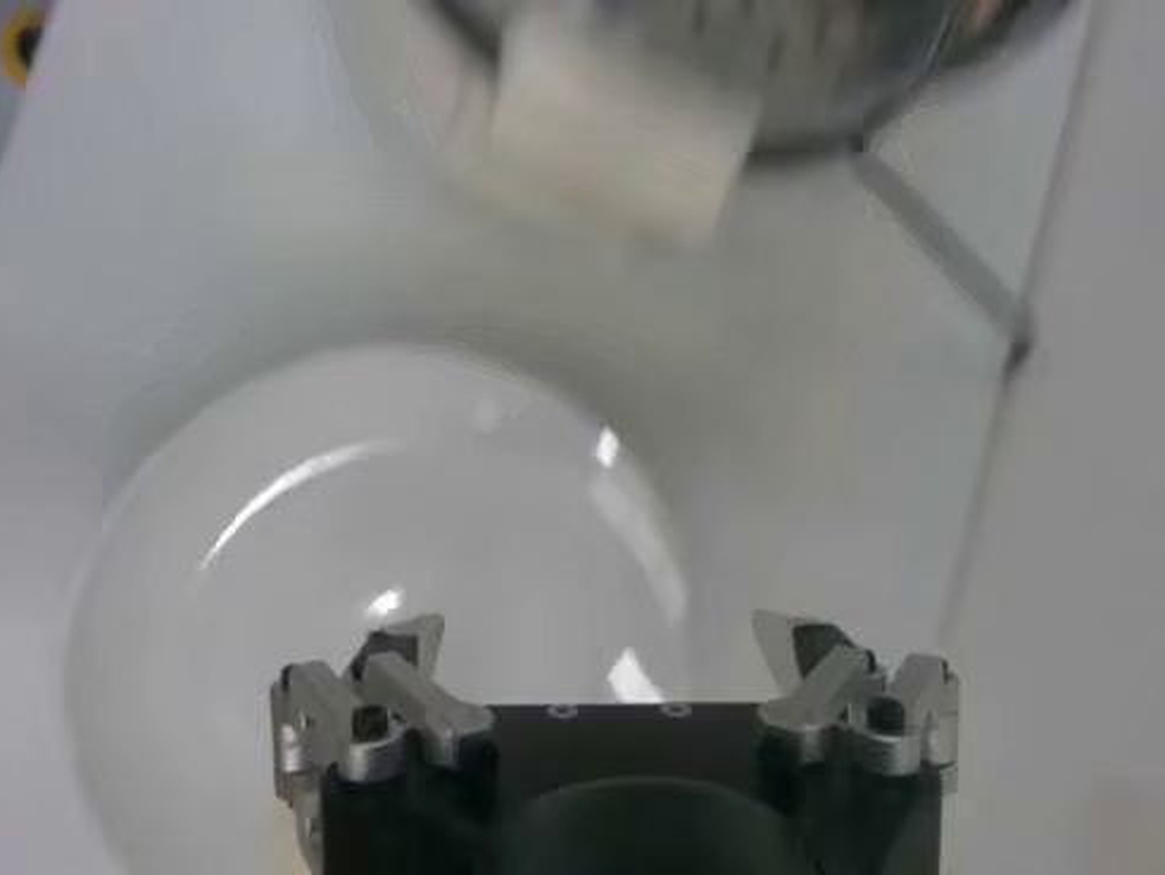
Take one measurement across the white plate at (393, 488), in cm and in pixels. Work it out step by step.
Real span ≈ 30.0 cm
Edge pixels: (70, 715), (636, 462)
Span in the image = √((636 - 70)² + (715 - 462)²) = 620 px
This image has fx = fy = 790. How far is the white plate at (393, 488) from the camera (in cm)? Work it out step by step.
Distance from the camera = focal length × real span / span in the image = 790 × 30.0 / 620 = 38.2 cm
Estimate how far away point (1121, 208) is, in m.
0.498
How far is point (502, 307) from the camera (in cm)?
42.0
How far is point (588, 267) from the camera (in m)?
0.434
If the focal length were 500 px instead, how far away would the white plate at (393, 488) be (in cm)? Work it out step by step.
Distance from the camera = focal length × real span / span in the image = 500 × 30.0 / 620 = 24.2 cm
